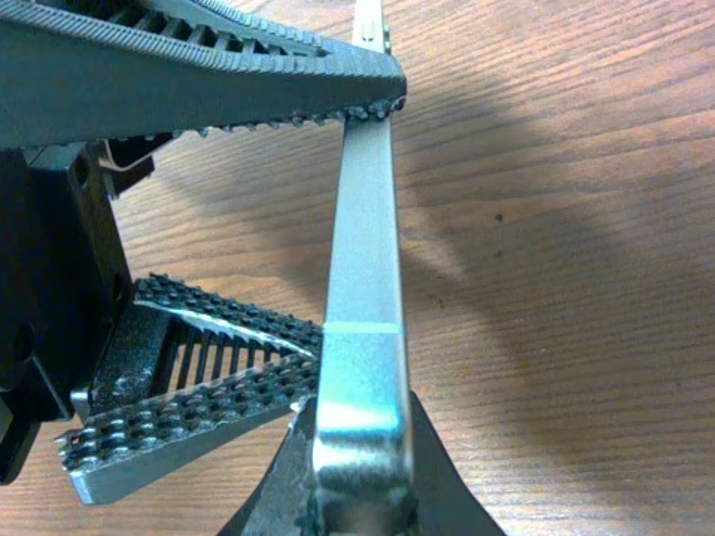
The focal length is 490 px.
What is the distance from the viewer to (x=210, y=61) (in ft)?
0.216

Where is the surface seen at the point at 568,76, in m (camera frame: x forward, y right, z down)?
(0.264, 0.116, -0.105)

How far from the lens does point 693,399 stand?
0.610 ft

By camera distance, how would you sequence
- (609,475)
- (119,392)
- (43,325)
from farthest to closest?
(609,475) → (119,392) → (43,325)

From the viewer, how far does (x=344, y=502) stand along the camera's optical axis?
5.1 centimetres

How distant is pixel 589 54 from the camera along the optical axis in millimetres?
264

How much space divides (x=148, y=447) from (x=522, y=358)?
16.3 centimetres

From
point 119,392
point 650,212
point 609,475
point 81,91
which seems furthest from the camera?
point 650,212

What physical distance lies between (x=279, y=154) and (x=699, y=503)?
296 millimetres

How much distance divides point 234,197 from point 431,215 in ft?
0.498

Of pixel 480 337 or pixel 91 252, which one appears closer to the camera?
pixel 91 252

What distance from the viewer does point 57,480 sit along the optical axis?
313mm

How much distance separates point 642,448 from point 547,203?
0.117 m

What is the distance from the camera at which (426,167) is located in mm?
282

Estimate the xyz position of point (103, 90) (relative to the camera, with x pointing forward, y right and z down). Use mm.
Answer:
(60, -32, -22)

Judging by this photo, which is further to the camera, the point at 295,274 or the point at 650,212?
the point at 295,274

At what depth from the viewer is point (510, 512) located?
0.198 meters

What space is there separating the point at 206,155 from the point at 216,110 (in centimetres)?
33.2

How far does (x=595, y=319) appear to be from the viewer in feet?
0.696

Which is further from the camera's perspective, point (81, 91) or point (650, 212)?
point (650, 212)

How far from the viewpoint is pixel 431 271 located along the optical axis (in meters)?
0.255

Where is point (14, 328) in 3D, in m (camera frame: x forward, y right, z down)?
(0.088, -0.064, 0.011)

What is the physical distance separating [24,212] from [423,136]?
23.4 cm
